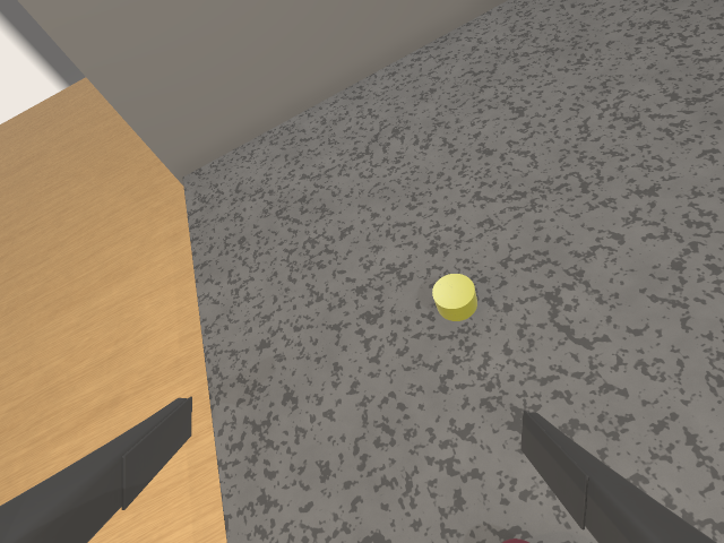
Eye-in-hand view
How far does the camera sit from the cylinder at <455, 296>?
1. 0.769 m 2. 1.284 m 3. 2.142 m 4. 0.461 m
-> 4. 0.461 m
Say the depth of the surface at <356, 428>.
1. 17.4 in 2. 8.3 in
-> 1. 17.4 in
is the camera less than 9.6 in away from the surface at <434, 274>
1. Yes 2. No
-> 2. No
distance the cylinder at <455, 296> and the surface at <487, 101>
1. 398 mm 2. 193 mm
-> 1. 398 mm
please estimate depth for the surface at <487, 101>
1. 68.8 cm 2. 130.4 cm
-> 1. 68.8 cm
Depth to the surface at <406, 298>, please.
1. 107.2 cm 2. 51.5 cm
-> 2. 51.5 cm
